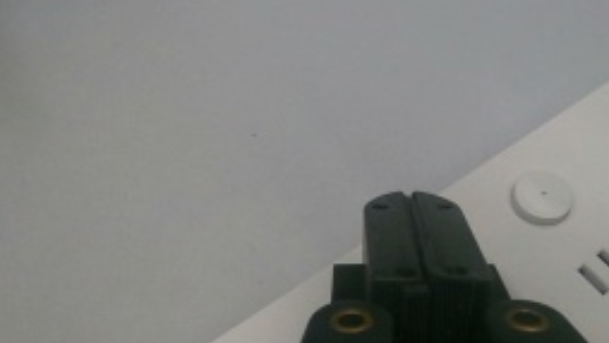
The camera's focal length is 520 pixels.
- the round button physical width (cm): 1.4
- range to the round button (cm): 12.5
